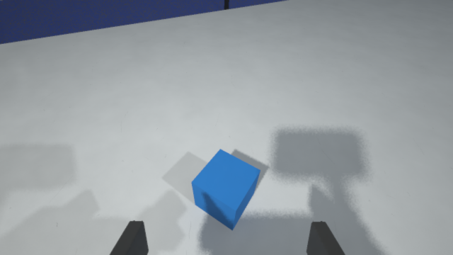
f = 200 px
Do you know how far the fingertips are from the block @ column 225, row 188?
6.4 cm away.

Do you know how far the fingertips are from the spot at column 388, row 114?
31.2 cm away.

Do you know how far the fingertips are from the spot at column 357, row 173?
18.7 cm away.

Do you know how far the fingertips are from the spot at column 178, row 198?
10.9 cm away.

